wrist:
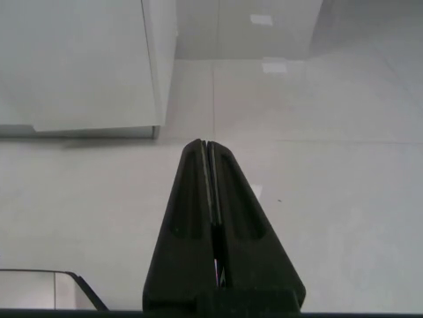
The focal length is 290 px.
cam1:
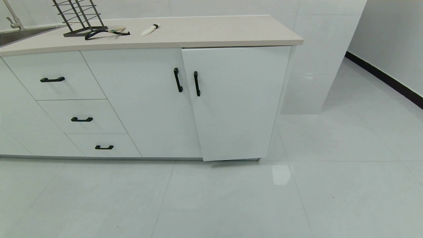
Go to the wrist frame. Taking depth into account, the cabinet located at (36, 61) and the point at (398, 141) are 112.8 cm apart.
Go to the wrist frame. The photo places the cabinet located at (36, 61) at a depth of 72.0 cm.
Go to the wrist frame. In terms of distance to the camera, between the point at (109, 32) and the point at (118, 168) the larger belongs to the point at (118, 168).
